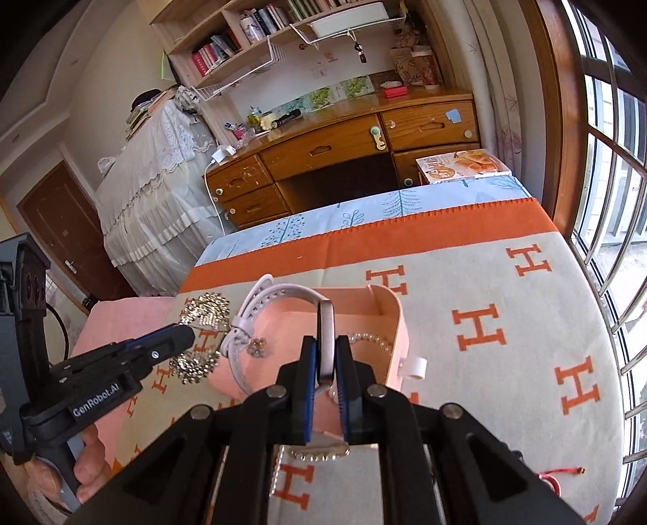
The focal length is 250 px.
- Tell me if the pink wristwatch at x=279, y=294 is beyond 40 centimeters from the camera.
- No.
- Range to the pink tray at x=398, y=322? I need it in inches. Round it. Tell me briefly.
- Measured from the camera, the pink tray at x=398, y=322 is 7 inches away.
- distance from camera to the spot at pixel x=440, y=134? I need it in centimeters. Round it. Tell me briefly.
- Relative to the camera, the spot at pixel x=440, y=134 sits at a depth of 67 centimeters.
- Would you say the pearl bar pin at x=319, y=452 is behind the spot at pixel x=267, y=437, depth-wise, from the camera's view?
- Yes.
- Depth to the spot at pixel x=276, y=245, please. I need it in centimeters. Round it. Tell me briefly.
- Measured from the camera, the spot at pixel x=276, y=245 is 41 centimeters away.
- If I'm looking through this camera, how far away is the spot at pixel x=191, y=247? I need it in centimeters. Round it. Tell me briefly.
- The spot at pixel x=191, y=247 lies at roughly 128 centimeters from the camera.
